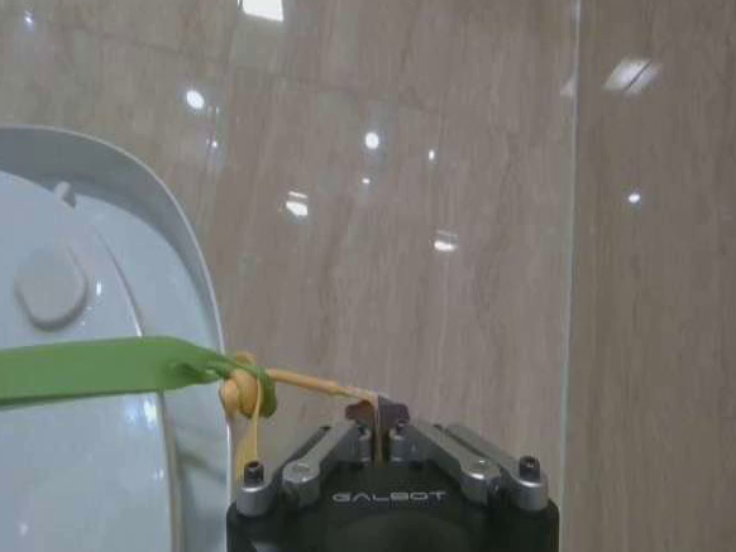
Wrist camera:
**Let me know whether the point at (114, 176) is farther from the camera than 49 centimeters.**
No.

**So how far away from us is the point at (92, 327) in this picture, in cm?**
20 centimeters.

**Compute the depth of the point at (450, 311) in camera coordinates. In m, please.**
0.66 meters.

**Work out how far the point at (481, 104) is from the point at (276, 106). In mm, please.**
361 millimeters.

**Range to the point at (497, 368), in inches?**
26 inches.

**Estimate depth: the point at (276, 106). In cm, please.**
71 centimeters.

